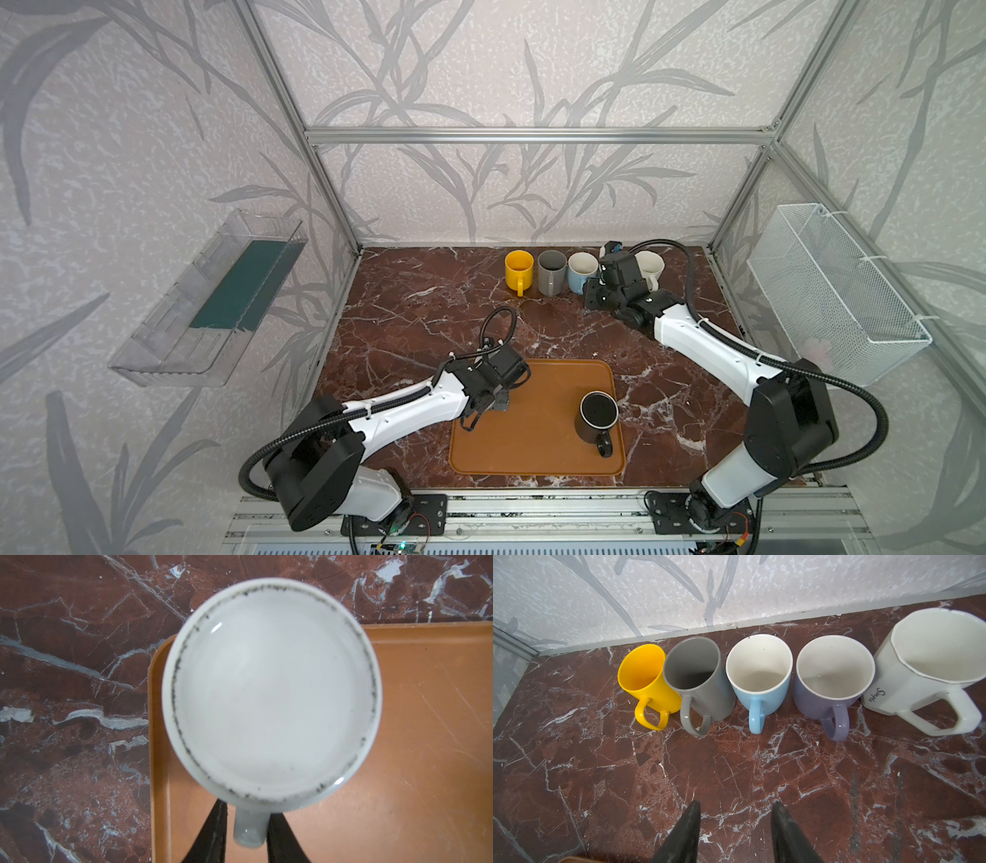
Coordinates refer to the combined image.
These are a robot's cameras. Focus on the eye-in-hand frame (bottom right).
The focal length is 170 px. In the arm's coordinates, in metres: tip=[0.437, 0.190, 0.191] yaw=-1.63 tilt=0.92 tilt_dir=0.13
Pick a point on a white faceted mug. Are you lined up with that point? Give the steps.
White faceted mug: at (925, 666)
Spot straight below the gripper: (760, 801)
Gap right in the picture ≈ 0.221 m
Gap up in the picture ≈ 0.143 m
Picture right, in the arm's axes = (cos(yaw), sin(yaw)) = (cos(-1.63), sin(-1.63)) = (-0.059, -0.998)
Picture up, in the arm's axes = (-sin(yaw), cos(yaw)) = (0.998, -0.059)
Move = gap right × picture right + gap up × picture up = 0.221 × (-0.059, -0.998) + 0.143 × (0.998, -0.059) = (0.130, -0.229) m
New position = tip + move = (0.437, 0.190) + (0.130, -0.229) = (0.567, -0.039) m
Length of the move = √(0.130² + (-0.229)²) = 0.263 m
Lined up (within 0.02 m)? 0.263 ≥ 0.02, so no
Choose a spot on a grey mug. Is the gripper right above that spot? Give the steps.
Grey mug: at (698, 675)
Spot straight below the gripper: (760, 801)
Gap right in the picture ≈ -0.082 m
Gap up in the picture ≈ 0.174 m
Picture right, in the arm's axes = (cos(yaw), sin(yaw)) = (cos(-1.63), sin(-1.63)) = (-0.059, -0.998)
Picture up, in the arm's axes = (-sin(yaw), cos(yaw)) = (0.998, -0.059)
Move = gap right × picture right + gap up × picture up = -0.082 × (-0.059, -0.998) + 0.174 × (0.998, -0.059) = (0.178, 0.072) m
New position = tip + move = (0.437, 0.190) + (0.178, 0.072) = (0.615, 0.262) m
Length of the move = √(0.178² + 0.072²) = 0.192 m
Lined up (within 0.02 m)? 0.192 ≥ 0.02, so no
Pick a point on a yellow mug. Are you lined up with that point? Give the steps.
Yellow mug: at (647, 675)
Spot straight below the gripper: (760, 801)
Gap right in the picture ≈ -0.181 m
Gap up in the picture ≈ 0.192 m
Picture right, in the arm's axes = (cos(yaw), sin(yaw)) = (cos(-1.63), sin(-1.63)) = (-0.059, -0.998)
Picture up, in the arm's axes = (-sin(yaw), cos(yaw)) = (0.998, -0.059)
Move = gap right × picture right + gap up × picture up = -0.181 × (-0.059, -0.998) + 0.192 × (0.998, -0.059) = (0.202, 0.169) m
New position = tip + move = (0.437, 0.190) + (0.202, 0.169) = (0.639, 0.359) m
Length of the move = √(0.202² + 0.169²) = 0.263 m
Lined up (within 0.02 m)? 0.263 ≥ 0.02, so no
